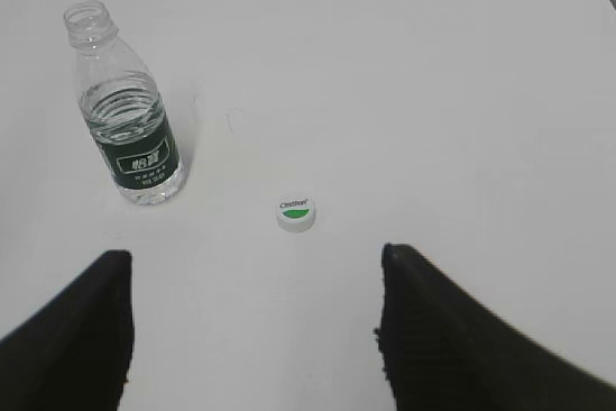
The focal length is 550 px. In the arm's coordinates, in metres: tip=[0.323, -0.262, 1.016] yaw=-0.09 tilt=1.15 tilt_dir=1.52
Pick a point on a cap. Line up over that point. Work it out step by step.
Cap: at (296, 213)
Spot straight below the gripper: below the image
Error right in the image ≈ 0.018 m
Error up in the image ≈ 0.202 m
Image right, in the arm's axes = (cos(yaw), sin(yaw)) = (cos(-0.09), sin(-0.09)) = (0.996, -0.090)
Image up, in the arm's axes = (-sin(yaw), cos(yaw)) = (0.090, 0.996)
Move = error right * image right + error up * image up = 0.018 * (0.996, -0.090) + 0.202 * (0.090, 0.996) = (0.036, 0.200) m
Target = tip + move = (0.323, -0.262) + (0.036, 0.200) = (0.359, -0.062) m
Length of the move = sqrt(0.036^2 + 0.200^2) = 0.203 m
Lined up to begin with (within 0.02 m)? 0.203 >= 0.02, so no
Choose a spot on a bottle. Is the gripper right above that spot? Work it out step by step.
Bottle: at (123, 106)
Spot straight below the gripper: below the image
Error right in the image ≈ -0.102 m
Error up in the image ≈ 0.239 m
Image right, in the arm's axes = (cos(yaw), sin(yaw)) = (cos(-0.09), sin(-0.09)) = (0.996, -0.090)
Image up, in the arm's axes = (-sin(yaw), cos(yaw)) = (0.090, 0.996)
Move = error right * image right + error up * image up = -0.102 * (0.996, -0.090) + 0.239 * (0.090, 0.996) = (-0.080, 0.247) m
Target = tip + move = (0.323, -0.262) + (-0.080, 0.247) = (0.243, -0.015) m
Length of the move = sqrt((-0.080)^2 + 0.247^2) = 0.260 m
Lined up (within 0.02 m)? 0.260 >= 0.02, so no
